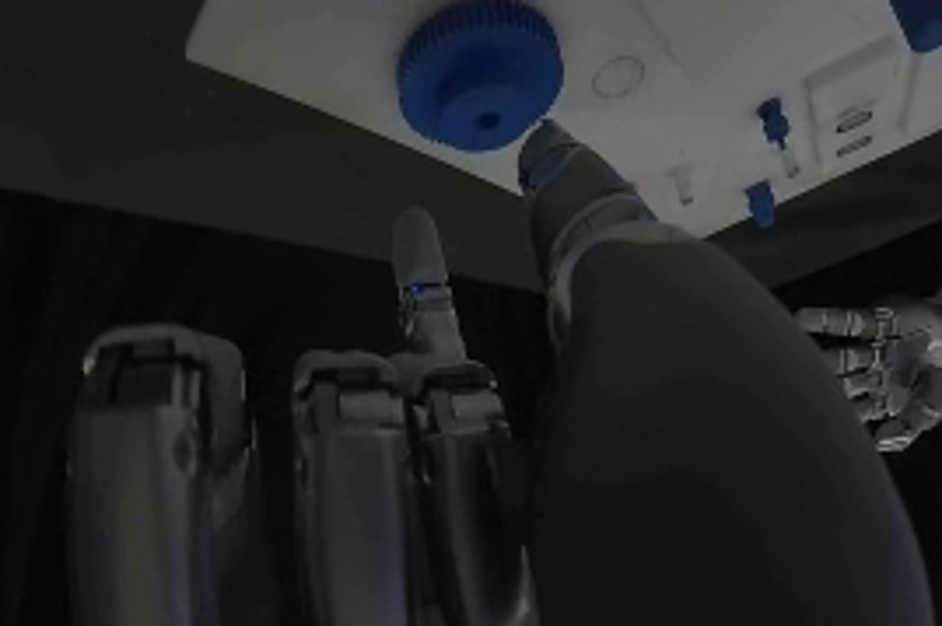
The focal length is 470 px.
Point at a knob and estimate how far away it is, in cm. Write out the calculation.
Position in the image: (481, 75)
Edges: (417, 133), (538, 12)
Span in pixels = √((538 - 417)² + (133 - 12)²) = 171 px
Real span ≈ 5.7 cm
Distance from the camera = focal length × real span / span in pixels = 470 × 5.7 / 171 = 15.7 cm
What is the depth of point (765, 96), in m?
0.222
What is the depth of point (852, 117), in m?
0.238
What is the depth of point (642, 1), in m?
0.139
